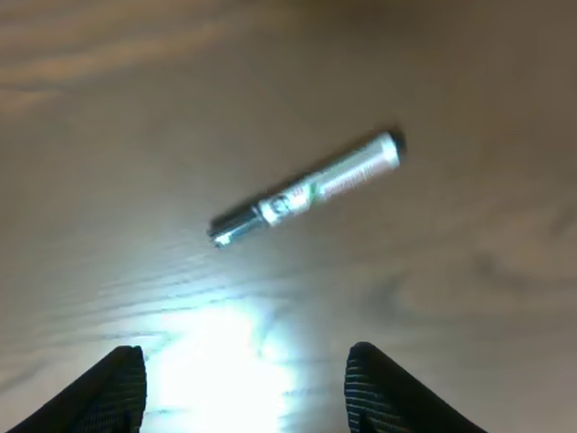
Not the pixel distance, the real one: how far is the blurred marker @ (306, 191) from pixel (482, 269)?
The distance from the blurred marker @ (306, 191) to pixel (482, 269) is 134 mm.
distance pixel (266, 122) and pixel (506, 60)
From pixel (266, 122) to pixel (506, 60) it is 155 mm.
What's the range from the camera to the blurred marker @ (306, 191)?
The distance from the camera to the blurred marker @ (306, 191) is 276 mm.
